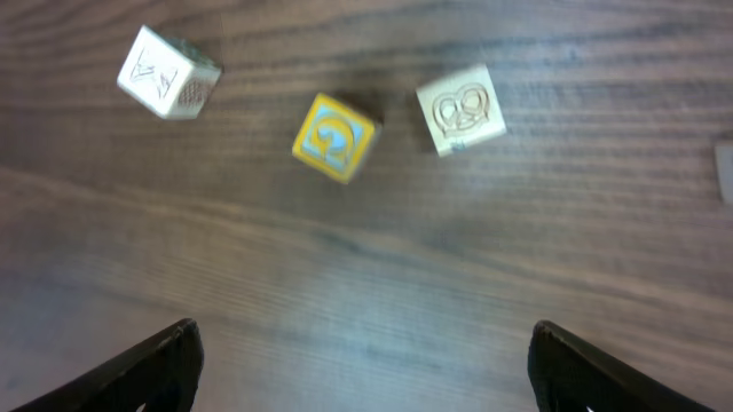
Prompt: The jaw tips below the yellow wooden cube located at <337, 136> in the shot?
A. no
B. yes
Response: B

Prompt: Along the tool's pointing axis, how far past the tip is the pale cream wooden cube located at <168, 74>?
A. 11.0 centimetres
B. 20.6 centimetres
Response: A

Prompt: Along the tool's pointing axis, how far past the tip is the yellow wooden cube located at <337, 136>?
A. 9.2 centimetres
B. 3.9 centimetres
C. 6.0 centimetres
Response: A

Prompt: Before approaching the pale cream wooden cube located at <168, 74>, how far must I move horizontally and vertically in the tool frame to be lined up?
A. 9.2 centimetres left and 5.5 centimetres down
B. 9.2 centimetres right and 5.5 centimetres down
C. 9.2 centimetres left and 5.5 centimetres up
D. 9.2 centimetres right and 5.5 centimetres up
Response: C

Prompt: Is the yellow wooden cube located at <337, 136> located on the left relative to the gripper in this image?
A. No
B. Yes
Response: B

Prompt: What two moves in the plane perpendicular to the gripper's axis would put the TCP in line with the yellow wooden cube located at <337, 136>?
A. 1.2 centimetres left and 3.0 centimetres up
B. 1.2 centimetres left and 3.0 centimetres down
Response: A

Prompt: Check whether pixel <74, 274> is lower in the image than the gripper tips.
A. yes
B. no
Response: B

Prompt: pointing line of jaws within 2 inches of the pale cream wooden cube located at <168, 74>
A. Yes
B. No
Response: B

